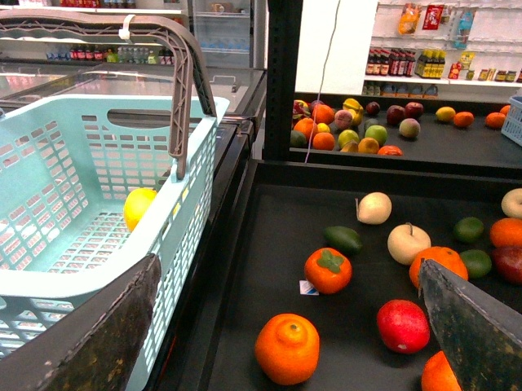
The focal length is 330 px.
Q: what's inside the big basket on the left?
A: a round yellow-orange fruit
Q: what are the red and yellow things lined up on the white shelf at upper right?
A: They look like bottles.
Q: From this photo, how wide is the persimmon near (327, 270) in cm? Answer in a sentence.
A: From the image, the width of the persimmon near (327, 270) is estimated at 8.5cm.
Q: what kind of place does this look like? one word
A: Store
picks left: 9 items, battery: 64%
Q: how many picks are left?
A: There are 9 items left to pick.
